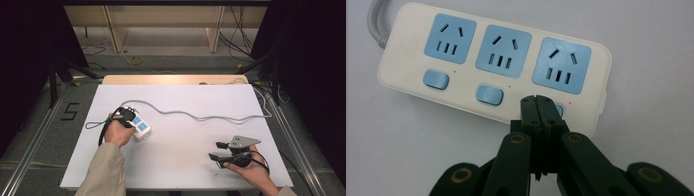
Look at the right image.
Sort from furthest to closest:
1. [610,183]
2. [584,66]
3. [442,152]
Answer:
[442,152]
[584,66]
[610,183]

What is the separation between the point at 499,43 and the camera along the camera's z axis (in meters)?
0.128

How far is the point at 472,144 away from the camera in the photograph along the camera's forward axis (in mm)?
152

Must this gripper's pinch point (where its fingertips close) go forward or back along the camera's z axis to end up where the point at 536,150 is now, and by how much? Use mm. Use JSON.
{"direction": "back", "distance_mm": 35}

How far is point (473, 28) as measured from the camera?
13.1 centimetres

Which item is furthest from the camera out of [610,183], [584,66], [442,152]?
[442,152]

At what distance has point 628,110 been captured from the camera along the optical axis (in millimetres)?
143

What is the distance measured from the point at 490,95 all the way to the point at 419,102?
0.268 feet

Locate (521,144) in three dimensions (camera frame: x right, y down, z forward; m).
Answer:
(0.000, 0.018, 0.069)

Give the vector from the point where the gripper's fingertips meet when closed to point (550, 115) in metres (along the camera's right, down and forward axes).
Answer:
(0.004, 0.001, -0.031)

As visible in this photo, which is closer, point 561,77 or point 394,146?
point 561,77

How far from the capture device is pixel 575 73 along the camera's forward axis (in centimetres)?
12.0

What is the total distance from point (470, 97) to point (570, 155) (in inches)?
3.35

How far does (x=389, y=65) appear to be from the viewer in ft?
0.444

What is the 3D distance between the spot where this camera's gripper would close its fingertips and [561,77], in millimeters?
29

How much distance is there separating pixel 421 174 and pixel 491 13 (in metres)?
0.157

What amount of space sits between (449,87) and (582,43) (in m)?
0.099

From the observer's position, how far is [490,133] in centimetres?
15.2

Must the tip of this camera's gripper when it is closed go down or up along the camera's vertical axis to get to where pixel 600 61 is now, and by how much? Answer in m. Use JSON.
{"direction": "up", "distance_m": 0.032}

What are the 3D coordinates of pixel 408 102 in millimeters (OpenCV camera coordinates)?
(-104, 4, 162)

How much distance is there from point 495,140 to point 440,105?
0.059 meters

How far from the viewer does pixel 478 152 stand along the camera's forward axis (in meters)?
0.151

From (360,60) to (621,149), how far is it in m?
0.252

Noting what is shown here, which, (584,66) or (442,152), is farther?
(442,152)

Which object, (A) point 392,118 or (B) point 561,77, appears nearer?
(B) point 561,77

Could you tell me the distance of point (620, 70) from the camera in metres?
0.147

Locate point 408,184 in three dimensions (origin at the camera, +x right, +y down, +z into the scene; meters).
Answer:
(-0.099, 0.076, 0.153)
